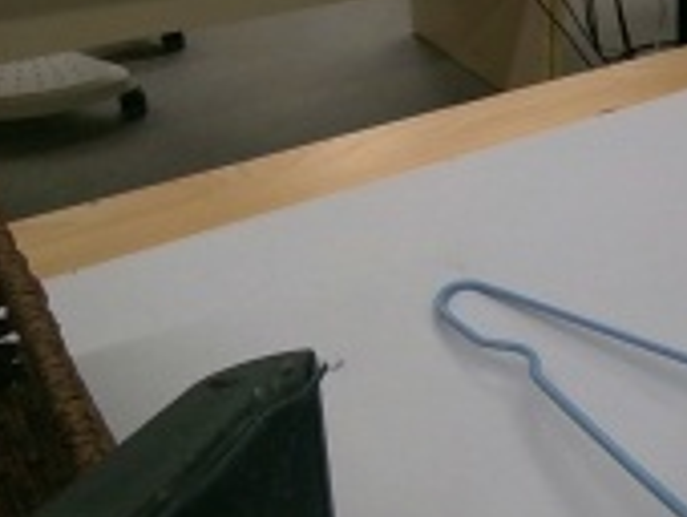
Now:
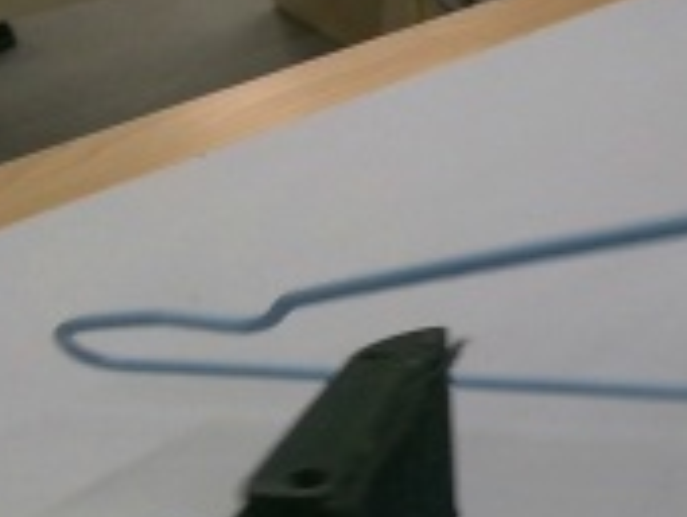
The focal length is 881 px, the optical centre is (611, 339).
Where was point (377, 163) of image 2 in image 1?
[589, 179]
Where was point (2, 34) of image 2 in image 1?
[174, 39]
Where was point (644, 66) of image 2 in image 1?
out of view
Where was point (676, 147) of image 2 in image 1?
out of view
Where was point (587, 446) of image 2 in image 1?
out of view
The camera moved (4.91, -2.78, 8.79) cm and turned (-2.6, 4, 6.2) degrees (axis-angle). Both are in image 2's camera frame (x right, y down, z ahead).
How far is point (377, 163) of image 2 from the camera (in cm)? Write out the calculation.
Match in image 1: (589, 179)
Lens distortion: small
With the camera's turn undone = (589, 179) rotated by (2.6, -4, -6.2) degrees = (507, 143)
Parallax in x = 507 - 377 = 130 px
Pixels from centre = 507 - 611 = -104 px
Depth = (focal length * move right - pixels from centre * move ahead) / parallax = (881 * 4.91 - (-104) * 8.79) / 130 = (4325.71 - (-914.16)) / 130 = 5239.87 / 130 = 40.3 cm
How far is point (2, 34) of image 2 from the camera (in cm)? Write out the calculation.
Match in image 1: (174, 39)
Lens distortion: too large to triangulate
Depth by eye ~ 176.8 cm
